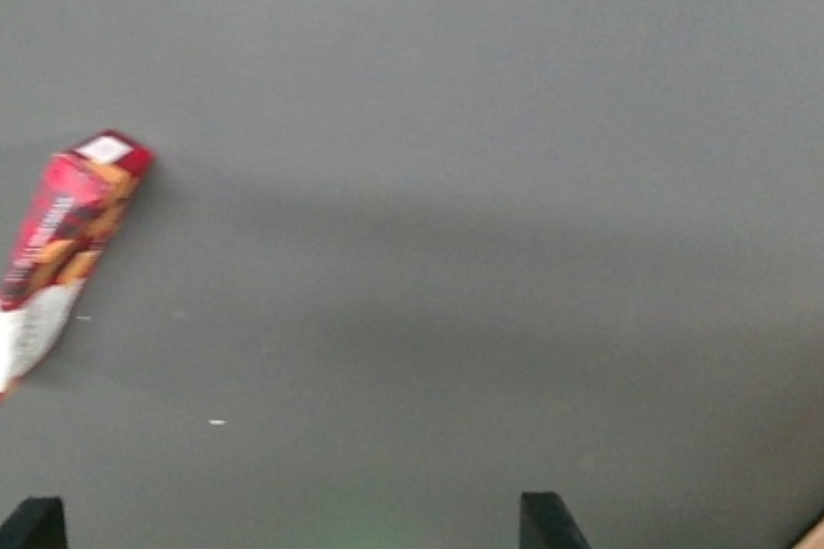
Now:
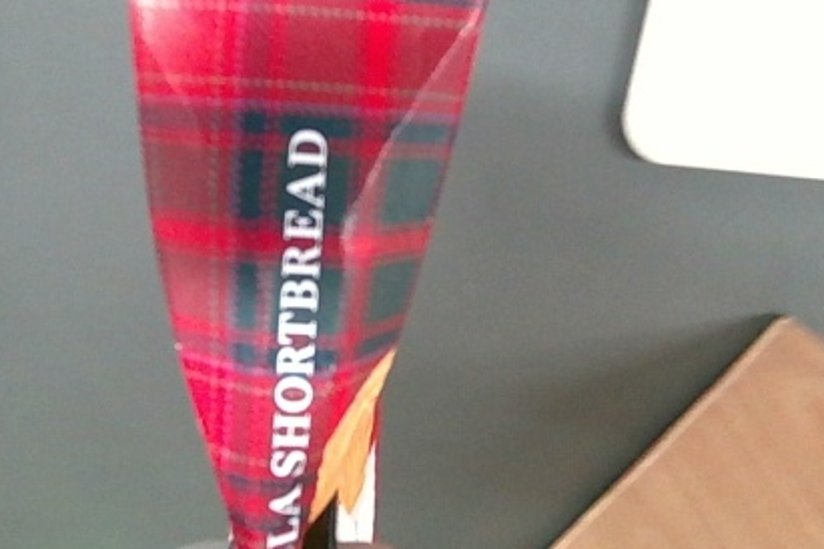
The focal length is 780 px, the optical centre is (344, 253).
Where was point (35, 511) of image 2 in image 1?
[351, 475]
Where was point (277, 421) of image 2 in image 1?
out of view
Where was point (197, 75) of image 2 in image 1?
out of view
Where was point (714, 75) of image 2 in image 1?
out of view
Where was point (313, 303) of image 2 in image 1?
out of view
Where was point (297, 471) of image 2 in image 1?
moved
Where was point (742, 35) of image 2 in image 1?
out of view
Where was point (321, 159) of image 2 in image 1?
out of view
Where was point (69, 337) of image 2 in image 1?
[412, 304]
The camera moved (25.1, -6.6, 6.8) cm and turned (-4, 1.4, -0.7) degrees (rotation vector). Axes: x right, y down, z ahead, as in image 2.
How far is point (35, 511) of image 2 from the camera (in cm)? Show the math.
In image 1: (351, 475)
Lens distortion: small
With the camera's turn undone = (351, 475) rotated by (4, -1.4, 0.7) degrees = (330, 417)
Shift in x = 330 - 35 = 295 px
Pixels from centre = 330 - 344 = -14 px
Depth = (focal length · move right - pixels from centre · move ahead) / shift = (780 · 25.1 - (-14) · 6.8) / 295 = (19578 - (-95.2)) / 295 = 19673.2 / 295 = 66.7 cm
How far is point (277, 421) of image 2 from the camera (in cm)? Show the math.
In image 1: out of view, so can't triangulate
Depth ≈ 9.9 cm
